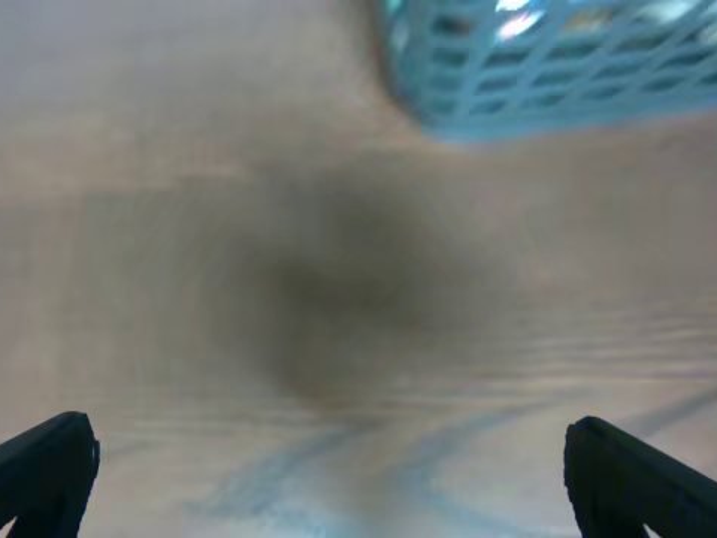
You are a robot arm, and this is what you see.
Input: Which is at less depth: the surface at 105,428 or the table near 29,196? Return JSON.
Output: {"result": "surface at 105,428"}
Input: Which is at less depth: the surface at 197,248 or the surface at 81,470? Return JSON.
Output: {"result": "surface at 81,470"}
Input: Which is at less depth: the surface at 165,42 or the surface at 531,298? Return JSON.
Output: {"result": "surface at 531,298"}
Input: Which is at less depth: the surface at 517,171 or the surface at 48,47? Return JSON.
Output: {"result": "surface at 517,171"}
